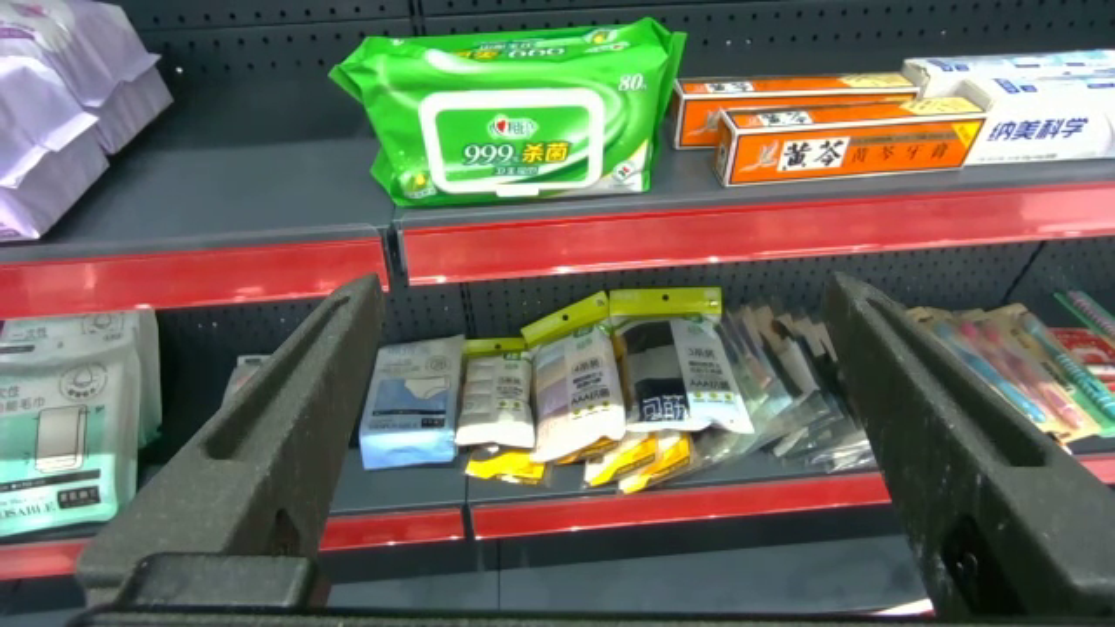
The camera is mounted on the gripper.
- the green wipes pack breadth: 10.6 centimeters
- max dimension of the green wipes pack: 18.3 centimeters
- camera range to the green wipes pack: 35.0 centimeters
